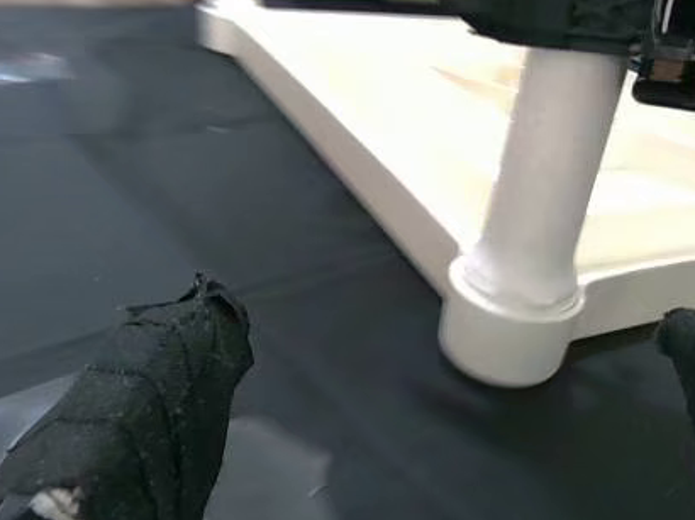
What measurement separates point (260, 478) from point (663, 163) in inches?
13.06

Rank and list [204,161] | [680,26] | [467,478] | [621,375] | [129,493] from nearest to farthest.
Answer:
[129,493], [680,26], [467,478], [621,375], [204,161]

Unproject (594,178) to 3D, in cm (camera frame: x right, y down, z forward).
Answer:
(7.9, -2.6, 21.4)

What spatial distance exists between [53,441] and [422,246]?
232 millimetres

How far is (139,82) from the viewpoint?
0.462m

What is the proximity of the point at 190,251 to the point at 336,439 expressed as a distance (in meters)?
0.119

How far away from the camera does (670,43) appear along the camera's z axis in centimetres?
17.0

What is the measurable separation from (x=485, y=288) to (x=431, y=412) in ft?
0.147

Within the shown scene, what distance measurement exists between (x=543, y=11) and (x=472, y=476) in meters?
0.134

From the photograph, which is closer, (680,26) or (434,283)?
(680,26)

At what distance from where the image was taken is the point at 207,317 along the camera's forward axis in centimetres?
9.1

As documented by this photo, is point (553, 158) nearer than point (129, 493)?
No

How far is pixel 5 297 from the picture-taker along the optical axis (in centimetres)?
25.6

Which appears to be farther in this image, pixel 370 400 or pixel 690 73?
pixel 370 400

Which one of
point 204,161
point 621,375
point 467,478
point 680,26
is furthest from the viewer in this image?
point 204,161

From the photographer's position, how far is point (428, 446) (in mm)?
209

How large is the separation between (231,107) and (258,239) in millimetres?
164

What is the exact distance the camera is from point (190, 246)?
29.7 cm

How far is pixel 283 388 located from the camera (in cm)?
22.6

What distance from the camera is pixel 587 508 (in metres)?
0.193

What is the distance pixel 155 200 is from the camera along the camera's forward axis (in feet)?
1.074

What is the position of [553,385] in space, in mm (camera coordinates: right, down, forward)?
(73, 45, 239)

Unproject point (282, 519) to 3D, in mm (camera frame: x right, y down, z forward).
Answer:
(-17, 68, 183)
